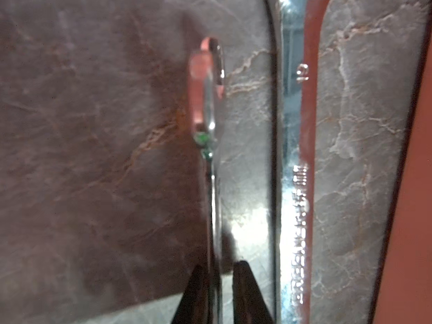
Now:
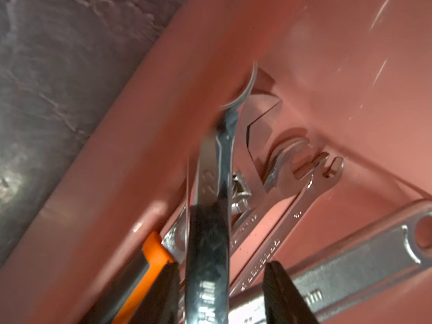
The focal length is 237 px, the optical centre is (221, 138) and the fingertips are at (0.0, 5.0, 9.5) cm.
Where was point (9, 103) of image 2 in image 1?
[356, 137]
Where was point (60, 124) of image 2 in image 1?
[385, 132]
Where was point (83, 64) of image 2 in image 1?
[387, 77]
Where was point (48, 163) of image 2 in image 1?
[386, 167]
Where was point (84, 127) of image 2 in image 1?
[399, 125]
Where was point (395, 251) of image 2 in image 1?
out of view
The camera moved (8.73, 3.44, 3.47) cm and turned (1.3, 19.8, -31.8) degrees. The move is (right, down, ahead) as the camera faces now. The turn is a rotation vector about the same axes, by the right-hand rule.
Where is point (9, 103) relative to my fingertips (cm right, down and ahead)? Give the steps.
Match in image 1: (356, 137)
Lens distortion: small
With the camera's turn undone = (356, 137) rotated by (-1.3, -19.8, 31.8) degrees = (248, 185)
Disparity in x = 248 - 9 = 239 px
Pixels from centre = 248 - 221 = 27 px
Depth = (focal length * move right - pixels from centre * move ahead) / disparity = (237 * 8.73 - 27 * 3.47) / 239 = (2069.01 - 93.69) / 239 = 1975.32 / 239 = 8.3 cm
Right of the camera = (x - centre x) * depth / focal length = (9 - 221) * 8.3 / 237 = -7.4 cm
Down from the camera = (y - centre y) * depth / focal length = (103 - 138) * 8.3 / 237 = -1.2 cm
From the fingertips = (right, down, depth) - fingertips = (-7.4, -1.2, 8.3) - (0.0, 5.0, 9.5) = (-7.4, -6.2, -1.2) cm
Between the fingers? no
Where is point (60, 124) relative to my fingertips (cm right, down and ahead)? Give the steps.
Match in image 1: (385, 132)
Lens distortion: small
With the camera's turn undone = (385, 132) rotated by (-1.3, -19.8, 31.8) degrees = (269, 192)
Disparity in x = 269 - 60 = 209 px
Pixels from centre = 269 - 221 = 48 px
Depth = (focal length * move right - pixels from centre * move ahead) / disparity = (237 * 8.73 - 48 * 3.47) / 209 = (2069.01 - 166.56) / 209 = 1902.45 / 209 = 9.1 cm
Right of the camera = (x - centre x) * depth / focal length = (60 - 221) * 9.1 / 237 = -6.2 cm
Down from the camera = (y - centre y) * depth / focal length = (124 - 138) * 9.1 / 237 = -0.5 cm
From the fingertips = (right, down, depth) - fingertips = (-6.2, -0.5, 9.1) - (0.0, 5.0, 9.5) = (-6.2, -5.5, -0.4) cm
Between the fingers? no
